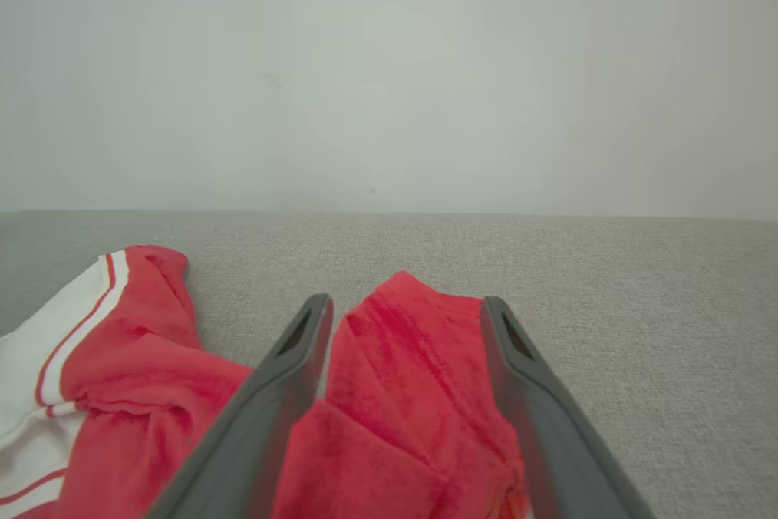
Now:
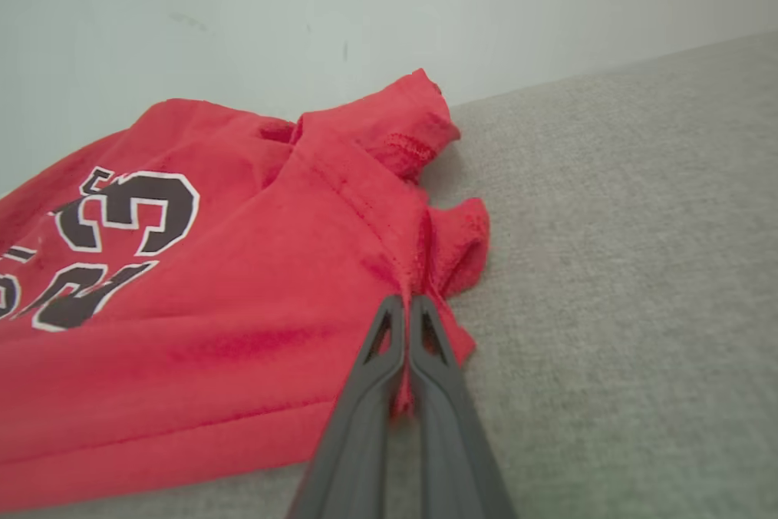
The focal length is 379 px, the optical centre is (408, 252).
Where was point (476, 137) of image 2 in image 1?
[473, 249]
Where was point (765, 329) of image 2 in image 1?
[587, 397]
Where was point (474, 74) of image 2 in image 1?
[482, 179]
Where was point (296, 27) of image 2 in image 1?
[356, 112]
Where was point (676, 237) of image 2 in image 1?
[564, 343]
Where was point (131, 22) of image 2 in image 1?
[229, 74]
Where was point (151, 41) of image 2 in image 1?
[239, 91]
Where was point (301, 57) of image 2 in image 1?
[352, 133]
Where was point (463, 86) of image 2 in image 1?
[471, 185]
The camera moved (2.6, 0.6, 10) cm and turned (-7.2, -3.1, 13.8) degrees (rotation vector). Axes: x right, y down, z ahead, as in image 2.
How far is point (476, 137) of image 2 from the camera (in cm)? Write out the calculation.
In image 1: (473, 249)
Lens distortion: small
Without the rotation = (473, 249) rotated by (7.2, 3.1, -13.8) degrees = (487, 183)
Disparity in y = 183 - 137 = 46 px
Pixels from centre = 183 - 252 = -69 px
Depth = (focal length * move down - pixels from centre * move ahead) / disparity = (379 * 0.6 - (-69) * 10) / 46 = (227.4 - (-690)) / 46 = 917.4 / 46 = 19.9 cm
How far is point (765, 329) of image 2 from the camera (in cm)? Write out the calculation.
In image 1: (587, 397)
Lens distortion: too large to triangulate
Estimated depth: about 8.7 cm
